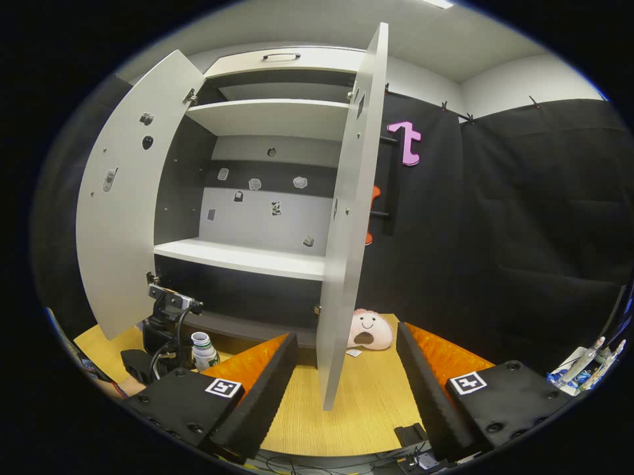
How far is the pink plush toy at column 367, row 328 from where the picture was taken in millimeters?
608 millimetres.
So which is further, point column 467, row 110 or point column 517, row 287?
My answer is point column 467, row 110.
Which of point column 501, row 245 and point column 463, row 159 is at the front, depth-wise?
Going with point column 501, row 245.
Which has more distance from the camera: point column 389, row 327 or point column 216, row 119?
Point column 389, row 327 is more distant.
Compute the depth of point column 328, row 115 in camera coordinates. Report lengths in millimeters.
Roughly 454 millimetres.
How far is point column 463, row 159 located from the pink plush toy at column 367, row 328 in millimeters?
Around 994 millimetres.
